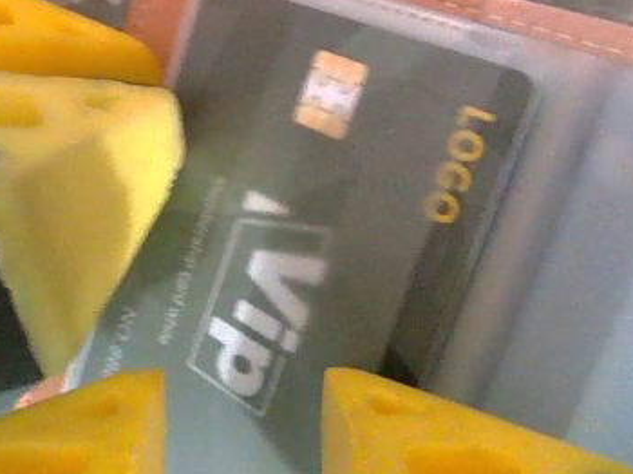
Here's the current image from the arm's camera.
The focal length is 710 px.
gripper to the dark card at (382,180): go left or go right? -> Going by the photo, right.
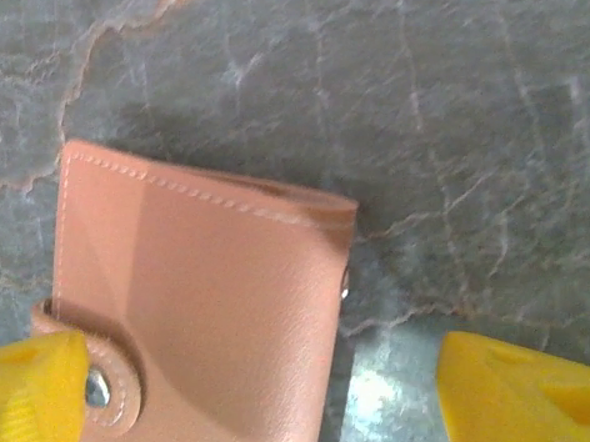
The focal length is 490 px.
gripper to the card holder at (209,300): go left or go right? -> Going by the photo, left.
